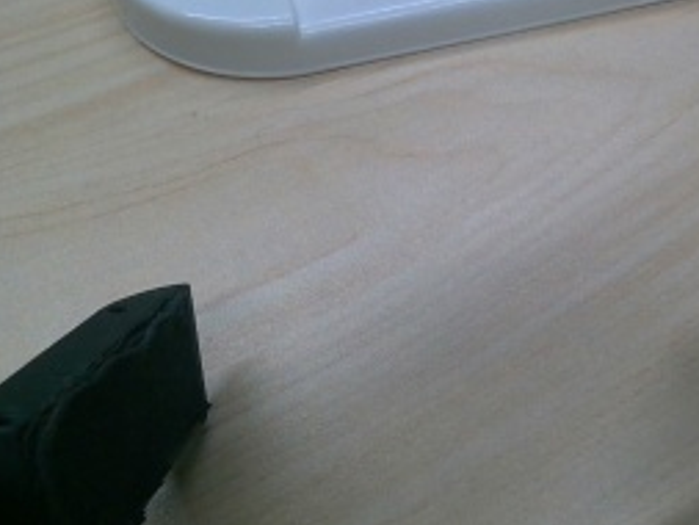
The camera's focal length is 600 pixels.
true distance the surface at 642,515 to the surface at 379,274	2.3 inches
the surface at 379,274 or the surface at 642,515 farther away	The surface at 379,274
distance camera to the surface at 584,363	3.8 inches
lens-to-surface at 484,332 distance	4.0 inches
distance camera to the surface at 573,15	5.3 inches
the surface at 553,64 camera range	5.1 inches
